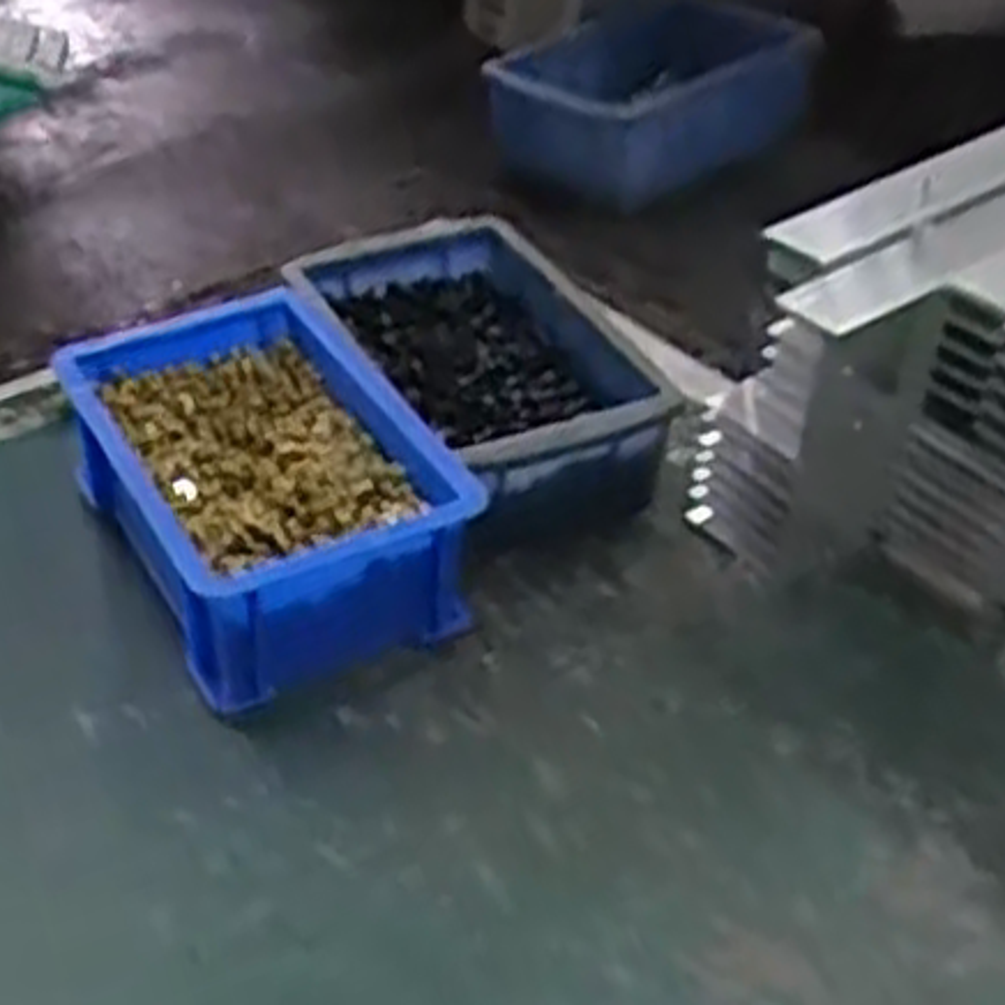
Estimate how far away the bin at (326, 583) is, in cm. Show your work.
Opposite edges: (211, 307), (340, 667)
True size ≈ 13.0 cm
Apparent size = sqrt((340 - 211)^2 + (667 - 307)^2) = 382 px
Focal length ≈ 1570 px
Distance from the camera = focal length * true size / apparent size = 1570 * 13.0 / 382 = 53.4 cm
